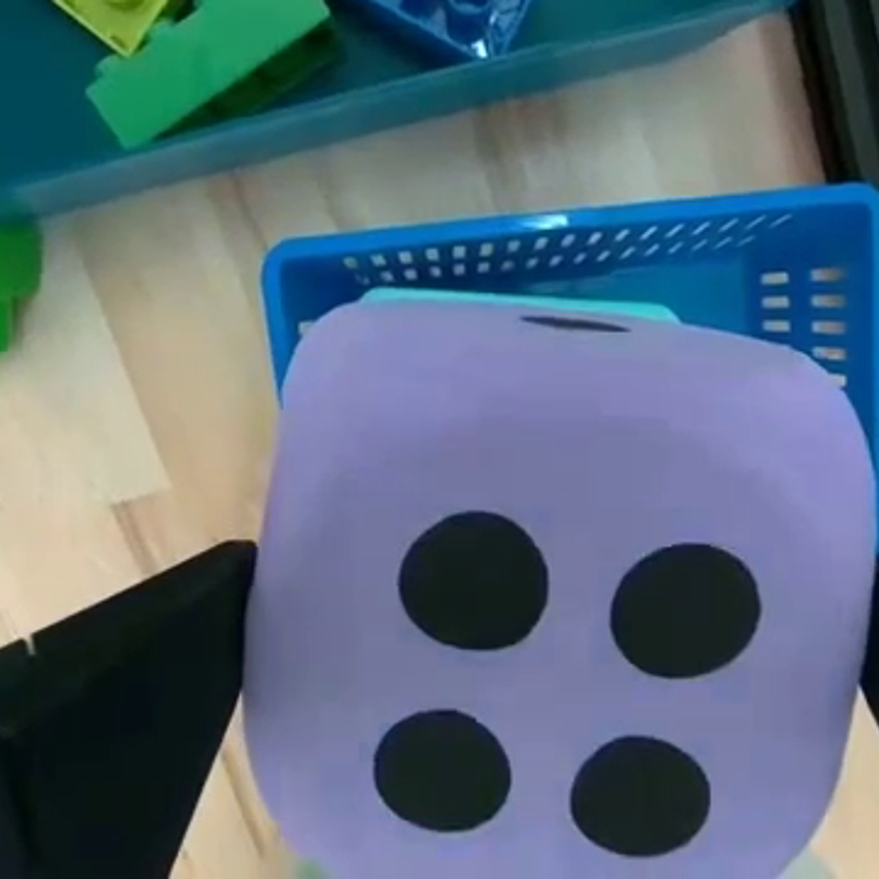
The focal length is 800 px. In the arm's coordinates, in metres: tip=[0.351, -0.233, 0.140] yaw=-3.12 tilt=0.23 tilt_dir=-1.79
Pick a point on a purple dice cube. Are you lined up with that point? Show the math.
Purple dice cube: at (550, 621)
Where the gripper would land: (554, 577)
Error right in the image ≈ -0.003 m
Error up in the image ≈ 0.000 m
Image right, in the arm's axes = (cos(yaw), sin(yaw)) = (cos(-3.12), sin(-3.12)) = (-1.000, -0.022)
Image up, in the arm's axes = (-sin(yaw), cos(yaw)) = (0.022, -1.000)
Move = error right × image right + error up × image up = -0.003 × (-1.000, -0.022) + 0.000 × (0.022, -1.000) = (0.003, 0.000) m
New position = tip + move = (0.351, -0.233) + (0.003, 0.000) = (0.354, -0.233) m
Distance to move = √(0.003² + 0.000²) = 0.003 m
Lined up (within 0.02 m)? 0.003 < 0.02, so yes
